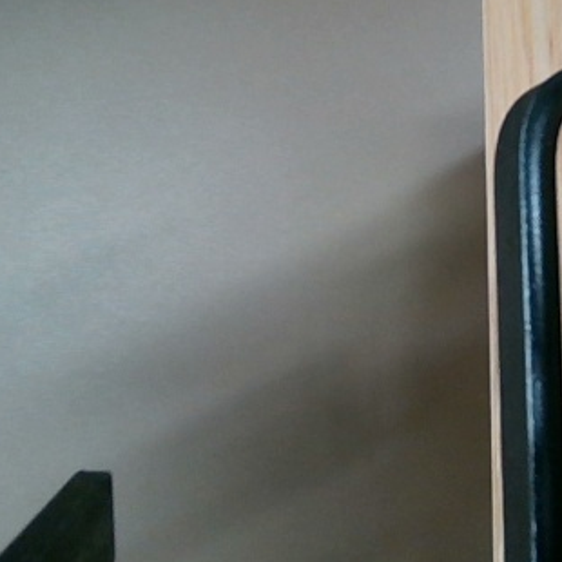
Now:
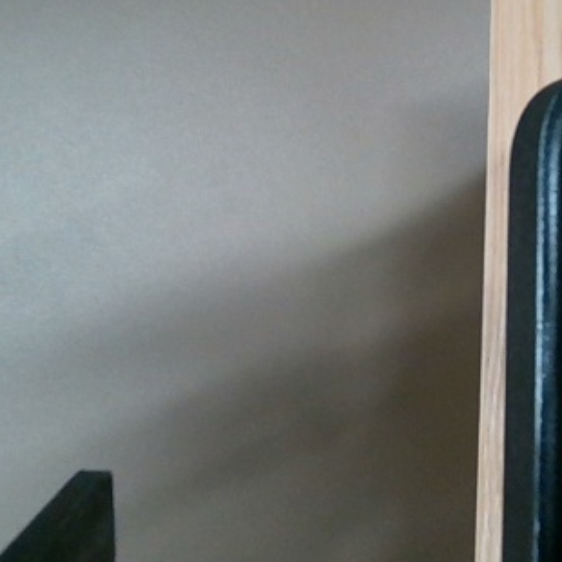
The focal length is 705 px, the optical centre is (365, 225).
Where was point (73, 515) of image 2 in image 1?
on the gripper
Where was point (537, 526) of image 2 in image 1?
on the gripper
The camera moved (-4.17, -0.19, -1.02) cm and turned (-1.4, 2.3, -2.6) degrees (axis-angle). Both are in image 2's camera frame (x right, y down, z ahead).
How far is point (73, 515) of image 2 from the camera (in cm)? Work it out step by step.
In image 1: it moves with the camera, so can't triangulate
Depth by eye ≈ 13.0 cm
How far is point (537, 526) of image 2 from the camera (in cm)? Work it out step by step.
In image 1: it moves with the camera, so can't triangulate
Depth by eye ≈ 11.0 cm
